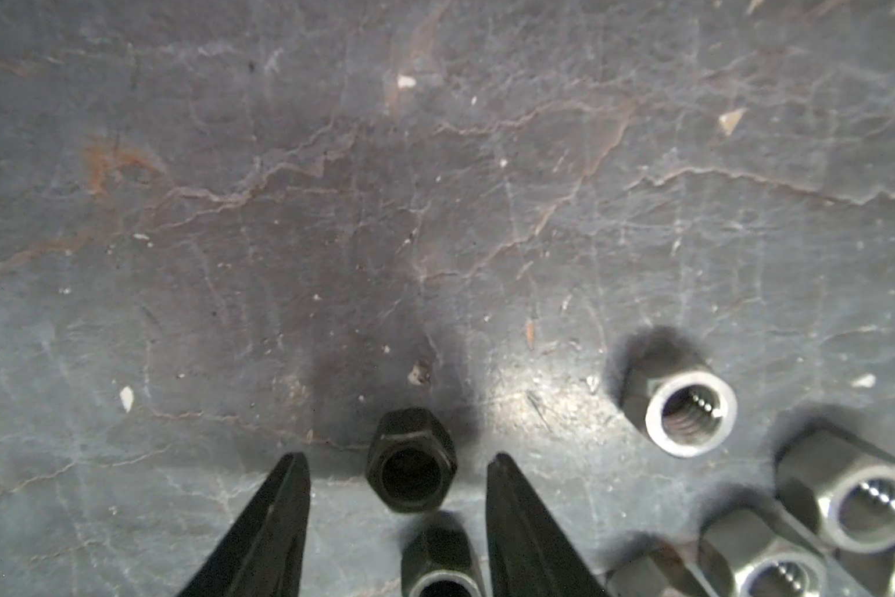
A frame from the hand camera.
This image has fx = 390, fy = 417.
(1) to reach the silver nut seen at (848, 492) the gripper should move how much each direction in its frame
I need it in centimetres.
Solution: right by 11.2; down by 0.3; back by 0.2
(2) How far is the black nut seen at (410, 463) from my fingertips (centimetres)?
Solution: 1.0
